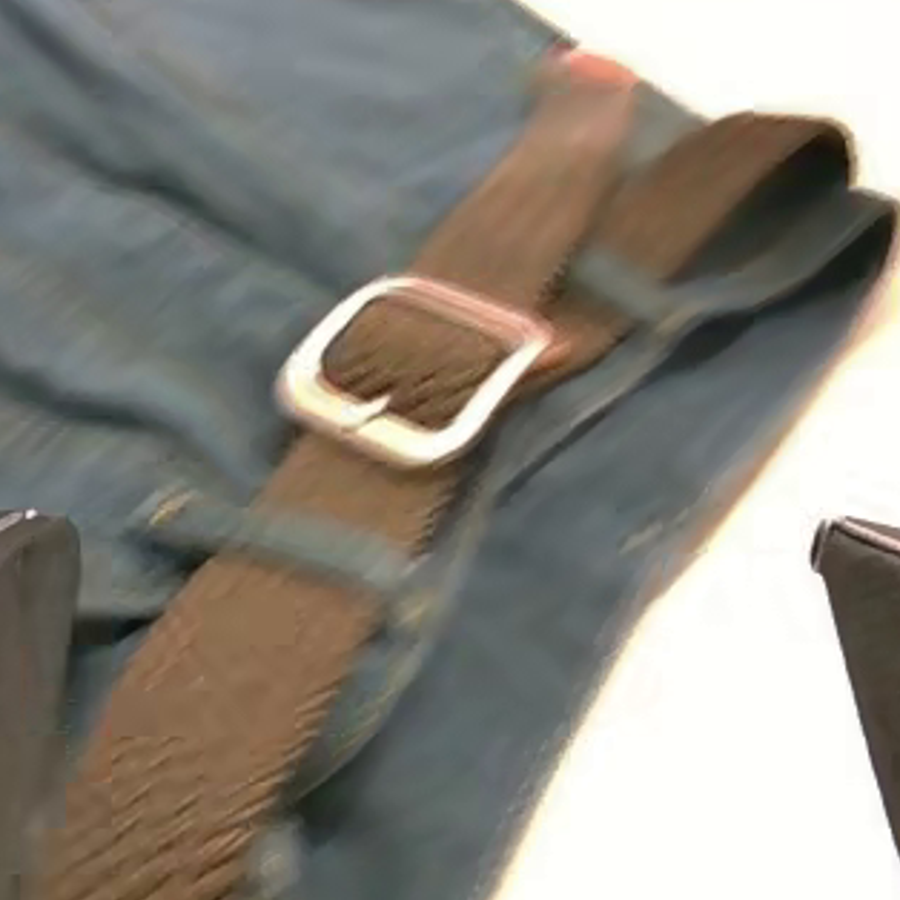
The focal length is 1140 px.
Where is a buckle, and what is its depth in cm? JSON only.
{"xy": [313, 399], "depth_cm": 23.7}
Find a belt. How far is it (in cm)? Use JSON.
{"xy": [408, 371], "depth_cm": 24.6}
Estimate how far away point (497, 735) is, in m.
0.214
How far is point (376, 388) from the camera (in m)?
0.242
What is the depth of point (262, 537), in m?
0.210
